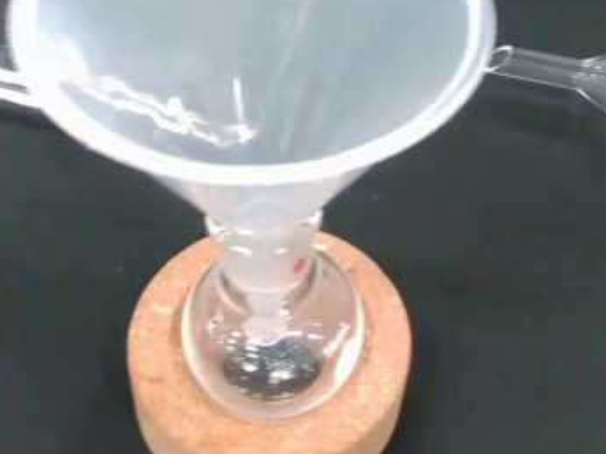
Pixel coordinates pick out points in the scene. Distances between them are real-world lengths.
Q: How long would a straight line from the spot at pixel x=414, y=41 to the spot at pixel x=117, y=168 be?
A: About 0.169 m
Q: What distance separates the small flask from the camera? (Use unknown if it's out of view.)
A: About 0.295 m
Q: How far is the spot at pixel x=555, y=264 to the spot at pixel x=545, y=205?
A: About 0.025 m
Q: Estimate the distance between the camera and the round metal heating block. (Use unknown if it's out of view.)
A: unknown
